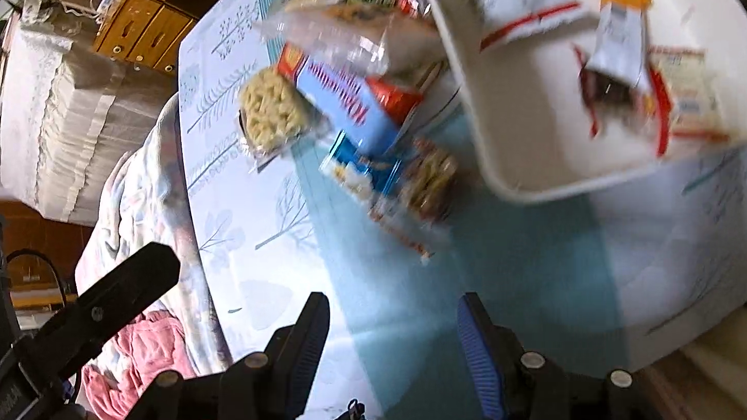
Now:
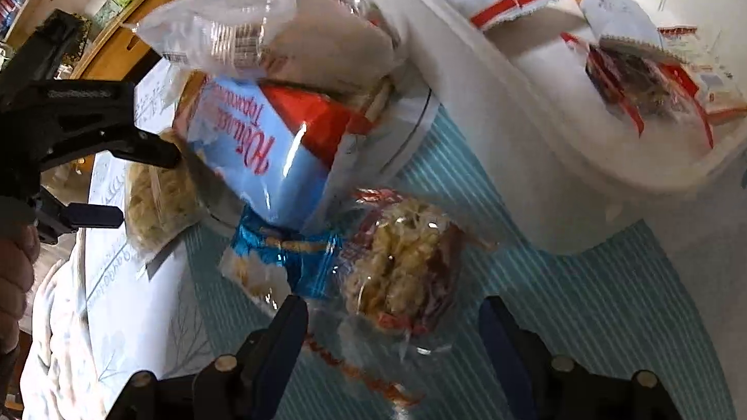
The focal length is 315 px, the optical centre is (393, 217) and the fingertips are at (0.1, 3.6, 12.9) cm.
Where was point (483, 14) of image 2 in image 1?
[507, 28]
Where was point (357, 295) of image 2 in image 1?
[408, 198]
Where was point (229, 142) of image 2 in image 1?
[334, 100]
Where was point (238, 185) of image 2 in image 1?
[341, 126]
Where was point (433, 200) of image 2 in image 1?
[454, 149]
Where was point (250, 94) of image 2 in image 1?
[351, 76]
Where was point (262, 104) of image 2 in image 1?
[360, 85]
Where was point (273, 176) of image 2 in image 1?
[367, 128]
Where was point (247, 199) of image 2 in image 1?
[345, 132]
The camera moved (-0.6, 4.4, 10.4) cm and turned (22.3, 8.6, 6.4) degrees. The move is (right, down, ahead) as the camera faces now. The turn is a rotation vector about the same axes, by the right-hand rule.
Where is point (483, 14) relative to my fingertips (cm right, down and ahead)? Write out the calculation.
Same point in image 1: (507, 28)
Lens distortion: noticeable, but triangulation still works here
With the camera's turn undone = (507, 28) rotated by (-22.3, -8.6, -6.4) degrees = (432, 166)
Disparity in y = 166 - 14 = 152 px
Pixels from centre = 166 - 217 = -51 px
Depth = (focal length × move down - pixels from centre × move ahead) / disparity = (315 × 4.4 - (-51) × 10.4) / 152 = (1386 - (-530.4)) / 152 = 1916.4 / 152 = 12.6 cm
Right of the camera ≈ 4.4 cm
Down from the camera ≈ -9.9 cm
From the fingertips = (right, down, depth) - fingertips = (4.4, -9.9, 12.6) - (0.1, 3.6, 12.9) = (4.3, -13.5, -0.3) cm
Would the fingertips close on that exact spot? no
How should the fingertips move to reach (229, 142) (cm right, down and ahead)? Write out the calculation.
Same point in image 1: (334, 100)
Lens distortion: noticeable, but triangulation still works here
With the camera's turn undone = (334, 100) rotated by (-22.3, -8.6, -6.4) degrees = (282, 235)
Disparity in y = 235 - 142 = 93 px
Pixels from centre = 235 - 217 = 18 px
Depth = (focal length × move down - pixels from centre × move ahead) / disparity = (315 × 4.4 - 18 × 10.4) / 93 = (1386 - 187.2) / 93 = 1198.8 / 93 = 12.9 cm
Right of the camera ≈ -7.6 cm
Down from the camera ≈ -3.5 cm
From the fingertips = (right, down, depth) - fingertips = (-7.6, -3.5, 12.9) - (0.1, 3.6, 12.9) = (-7.7, -7.1, 0.0) cm
Would the fingertips close on that exact spot? no
